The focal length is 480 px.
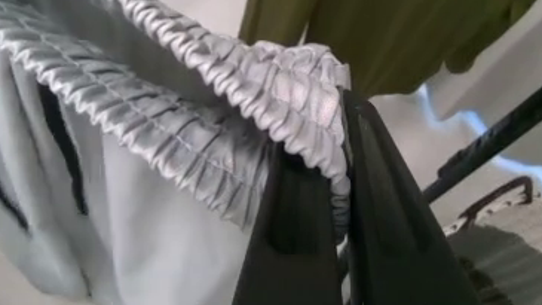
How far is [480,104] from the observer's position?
4.327ft

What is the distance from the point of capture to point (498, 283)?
1.003 meters

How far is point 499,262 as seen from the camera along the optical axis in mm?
968

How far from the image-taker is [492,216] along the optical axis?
2.733 ft

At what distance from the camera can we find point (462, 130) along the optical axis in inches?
54.50

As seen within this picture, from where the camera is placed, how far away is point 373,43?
1.931ft

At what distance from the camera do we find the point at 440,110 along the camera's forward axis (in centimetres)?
135.0

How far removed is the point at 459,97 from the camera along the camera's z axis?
127.0 centimetres

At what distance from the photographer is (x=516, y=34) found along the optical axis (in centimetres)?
106.8
